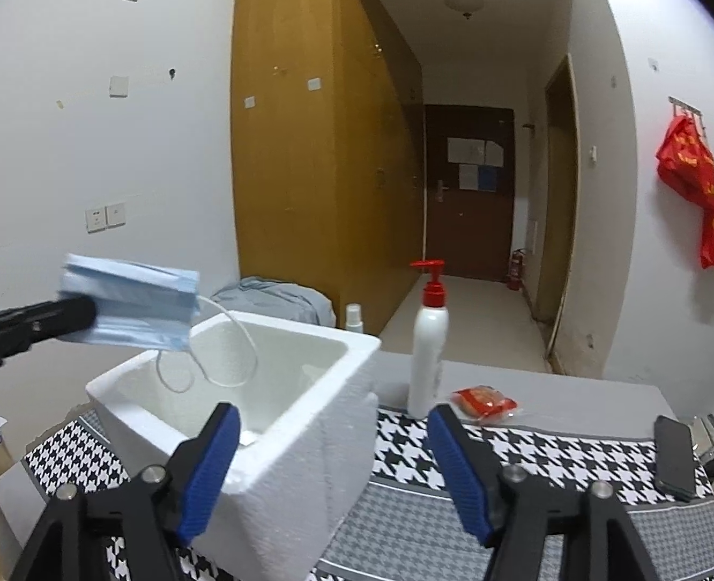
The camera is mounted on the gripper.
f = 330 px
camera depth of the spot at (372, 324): 2.16 meters
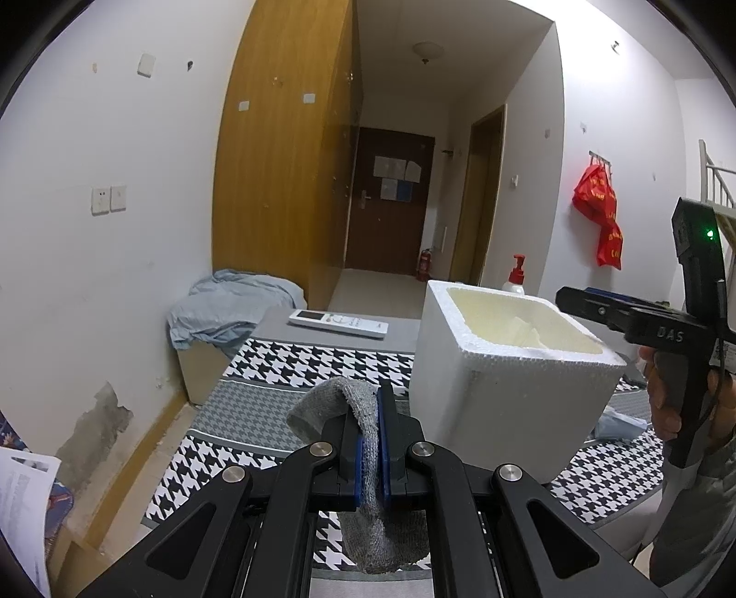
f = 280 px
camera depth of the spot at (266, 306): 1.18 meters
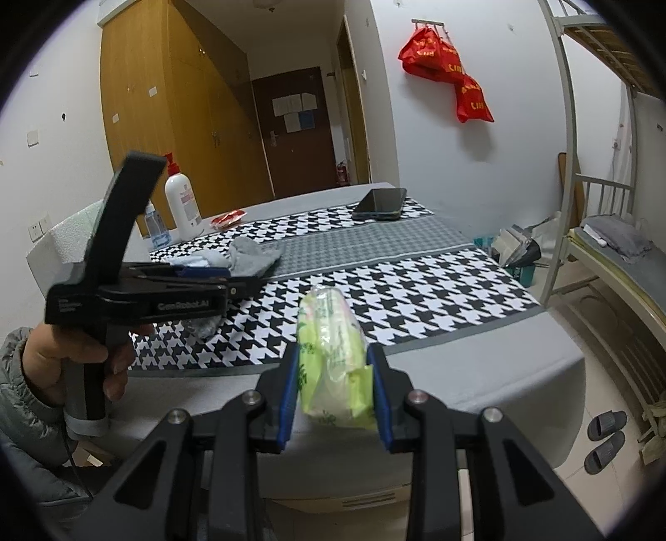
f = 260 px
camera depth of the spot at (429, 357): 0.16 meters
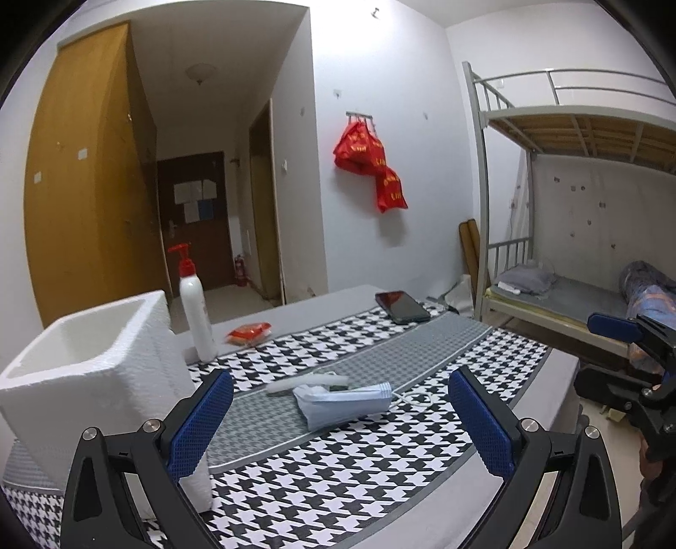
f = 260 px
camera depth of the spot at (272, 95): 1.70 meters
